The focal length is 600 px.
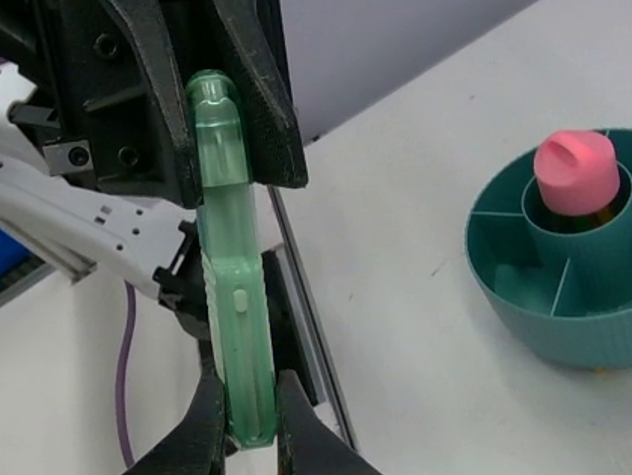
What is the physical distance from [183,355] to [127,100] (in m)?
0.498

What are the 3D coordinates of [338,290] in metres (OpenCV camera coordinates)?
(0.021, 0.052, 0.581)

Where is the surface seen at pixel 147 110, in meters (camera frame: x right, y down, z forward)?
(-0.046, -0.034, 0.161)

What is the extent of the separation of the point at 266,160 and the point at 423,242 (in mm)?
461

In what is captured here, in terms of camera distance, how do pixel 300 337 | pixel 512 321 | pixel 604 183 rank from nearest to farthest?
1. pixel 604 183
2. pixel 512 321
3. pixel 300 337

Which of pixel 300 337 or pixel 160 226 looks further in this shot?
pixel 300 337

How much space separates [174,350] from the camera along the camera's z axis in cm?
63.3

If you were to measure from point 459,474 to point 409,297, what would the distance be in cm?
16.3

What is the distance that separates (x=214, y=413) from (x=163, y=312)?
581mm

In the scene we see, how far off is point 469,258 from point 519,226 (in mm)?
45

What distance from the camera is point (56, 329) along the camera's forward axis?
2.517 ft

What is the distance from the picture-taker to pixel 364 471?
8.2 centimetres

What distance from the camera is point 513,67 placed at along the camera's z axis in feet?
2.117

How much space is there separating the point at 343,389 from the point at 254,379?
1.316 feet

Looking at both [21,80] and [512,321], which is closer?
[21,80]

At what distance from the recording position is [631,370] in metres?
0.414

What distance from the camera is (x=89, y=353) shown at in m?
0.701

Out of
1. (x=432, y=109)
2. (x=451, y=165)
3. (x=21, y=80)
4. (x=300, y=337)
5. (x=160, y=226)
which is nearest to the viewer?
(x=21, y=80)

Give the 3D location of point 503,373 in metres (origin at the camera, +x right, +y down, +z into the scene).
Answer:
(0.141, 0.103, 0.454)

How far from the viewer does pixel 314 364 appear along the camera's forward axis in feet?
1.748

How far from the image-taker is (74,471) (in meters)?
0.599

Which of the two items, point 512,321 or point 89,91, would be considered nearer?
point 89,91

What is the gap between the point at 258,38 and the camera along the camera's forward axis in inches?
4.85
